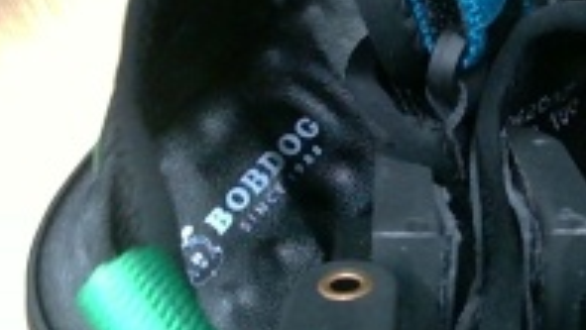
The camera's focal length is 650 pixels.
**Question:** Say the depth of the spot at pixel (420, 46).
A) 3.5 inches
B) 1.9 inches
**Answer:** A

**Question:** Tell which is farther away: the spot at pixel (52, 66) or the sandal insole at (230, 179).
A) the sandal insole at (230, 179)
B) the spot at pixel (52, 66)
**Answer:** B

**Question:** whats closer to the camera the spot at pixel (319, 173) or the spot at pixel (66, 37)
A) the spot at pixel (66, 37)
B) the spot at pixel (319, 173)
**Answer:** B

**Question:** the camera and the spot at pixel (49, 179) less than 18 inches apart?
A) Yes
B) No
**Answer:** A

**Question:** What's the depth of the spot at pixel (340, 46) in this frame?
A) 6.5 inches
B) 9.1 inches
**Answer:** A

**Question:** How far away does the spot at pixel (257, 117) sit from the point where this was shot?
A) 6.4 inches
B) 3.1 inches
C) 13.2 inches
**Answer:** A

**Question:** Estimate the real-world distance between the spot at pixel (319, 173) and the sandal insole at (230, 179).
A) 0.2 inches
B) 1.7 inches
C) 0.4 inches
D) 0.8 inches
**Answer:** D

